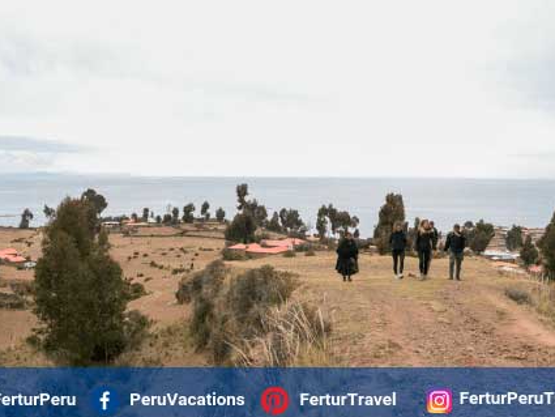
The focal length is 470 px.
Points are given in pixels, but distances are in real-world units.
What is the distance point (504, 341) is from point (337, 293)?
6340 mm

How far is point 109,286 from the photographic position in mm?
21268

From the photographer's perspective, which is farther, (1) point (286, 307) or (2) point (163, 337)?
(2) point (163, 337)

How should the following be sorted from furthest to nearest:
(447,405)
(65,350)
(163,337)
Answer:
(163,337) > (65,350) > (447,405)

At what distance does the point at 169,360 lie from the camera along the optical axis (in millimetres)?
21527

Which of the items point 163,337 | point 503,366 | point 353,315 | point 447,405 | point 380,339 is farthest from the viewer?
point 163,337

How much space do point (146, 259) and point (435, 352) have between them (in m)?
63.1

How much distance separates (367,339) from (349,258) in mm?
7883

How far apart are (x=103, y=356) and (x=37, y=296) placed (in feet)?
13.1

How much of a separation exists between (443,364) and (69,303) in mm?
16397

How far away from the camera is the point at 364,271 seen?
22.7 meters

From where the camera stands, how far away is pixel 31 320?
34.8 meters

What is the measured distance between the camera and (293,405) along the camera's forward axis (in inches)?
318

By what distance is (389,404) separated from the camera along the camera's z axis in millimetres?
7741

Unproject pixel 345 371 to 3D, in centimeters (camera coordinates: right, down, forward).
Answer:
(126, 304, 878)

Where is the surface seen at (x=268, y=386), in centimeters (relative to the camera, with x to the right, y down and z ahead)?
(-17, 326, 865)

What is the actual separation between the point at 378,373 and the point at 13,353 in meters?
22.9

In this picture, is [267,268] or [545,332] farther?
[267,268]

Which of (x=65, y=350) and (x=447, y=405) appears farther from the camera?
(x=65, y=350)

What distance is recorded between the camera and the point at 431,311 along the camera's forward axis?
42.6 ft

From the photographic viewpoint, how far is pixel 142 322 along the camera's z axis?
24.9 metres

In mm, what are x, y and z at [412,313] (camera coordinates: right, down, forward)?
(3645, 2837, 12802)

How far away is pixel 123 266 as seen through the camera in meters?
62.8
